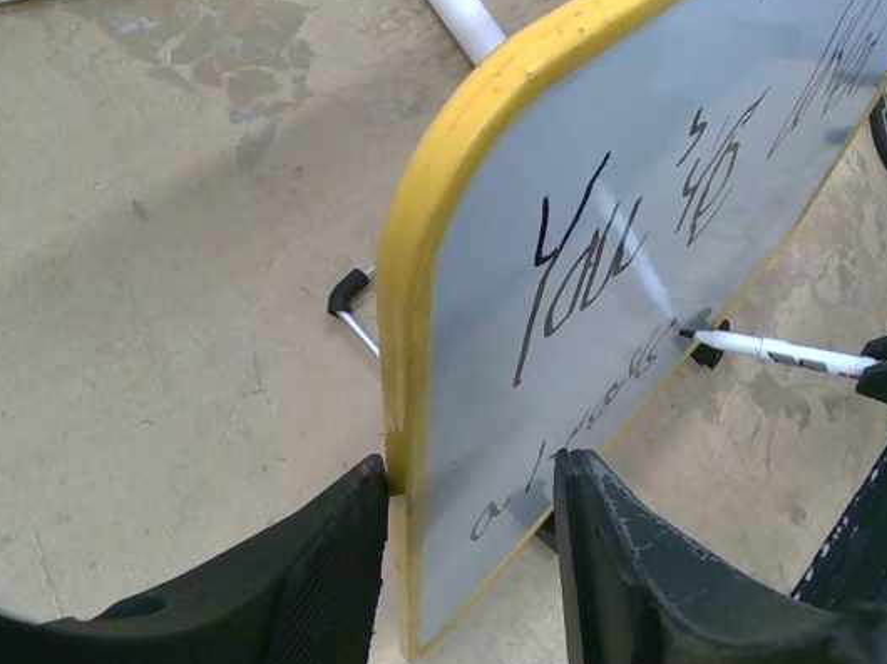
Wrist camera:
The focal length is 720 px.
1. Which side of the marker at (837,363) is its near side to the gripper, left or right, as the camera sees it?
Left
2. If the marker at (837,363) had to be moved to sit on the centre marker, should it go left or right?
Left
